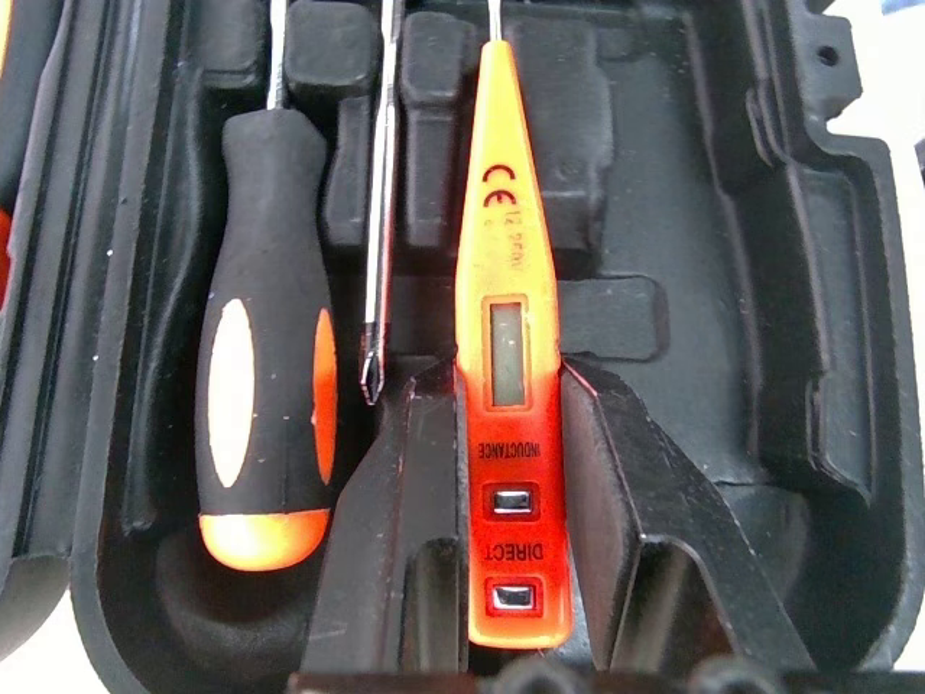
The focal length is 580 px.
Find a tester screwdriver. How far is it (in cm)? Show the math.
Position in the image: (503, 333)
Endpoints: (456, 327), (557, 322)
Apparent span = √((557 − 456)² + (327 − 322)²) = 101 px
Physical span ≈ 1.6 cm
Distance from the camera = focal length × physical span / apparent span = 580 × 1.6 / 101 = 9.2 cm
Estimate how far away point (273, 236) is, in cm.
10.1
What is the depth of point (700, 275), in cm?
12.5
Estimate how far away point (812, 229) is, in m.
0.11
